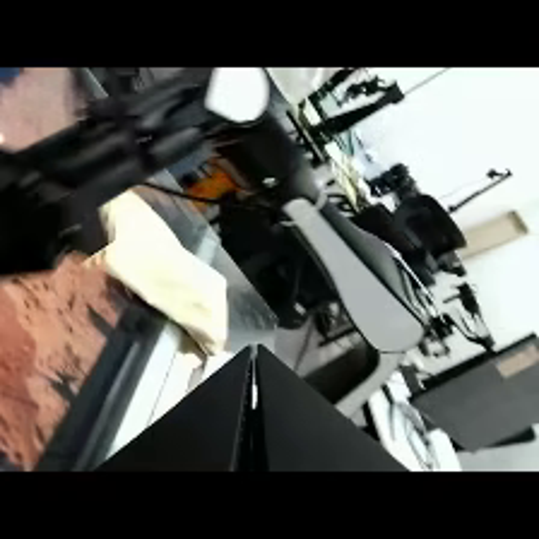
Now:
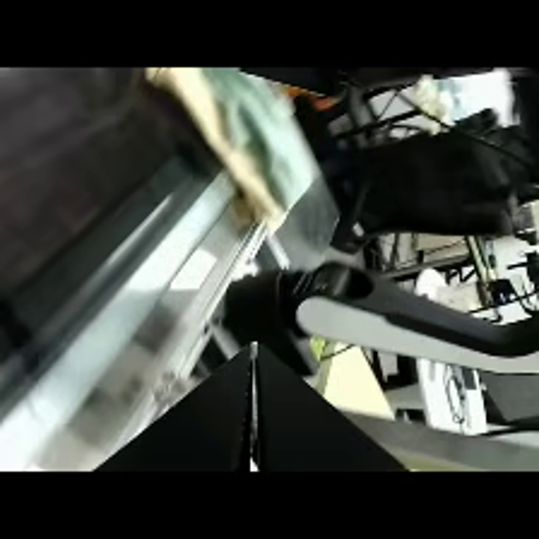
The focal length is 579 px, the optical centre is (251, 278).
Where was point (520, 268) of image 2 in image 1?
[455, 300]
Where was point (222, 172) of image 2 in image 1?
[168, 321]
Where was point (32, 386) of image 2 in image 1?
out of view
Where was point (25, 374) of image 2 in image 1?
out of view
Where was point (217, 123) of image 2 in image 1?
[154, 286]
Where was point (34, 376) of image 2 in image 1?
out of view
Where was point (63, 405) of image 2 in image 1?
out of view
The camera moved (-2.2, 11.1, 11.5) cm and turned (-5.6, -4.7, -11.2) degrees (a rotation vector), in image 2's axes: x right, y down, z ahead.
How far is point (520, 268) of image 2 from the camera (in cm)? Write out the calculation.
In image 1: (455, 300)
Lens distortion: small
With the camera's turn undone = (455, 300) rotated by (5.6, 4.7, 11.2) degrees = (506, 289)
Disparity in y = 289 - 268 = 21 px
Pixels from centre = 289 - 278 = 11 px
Depth = (focal length · move down - pixels from centre · move ahead) / disparity = (579 · 11.1 - 11 · 11.5) / 21 = (6426.9 - 126.5) / 21 = 6300.4 / 21 = 300.0 cm
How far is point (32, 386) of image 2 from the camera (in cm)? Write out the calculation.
In image 1: out of view, so can't triangulate
Depth ≈ 44.2 cm
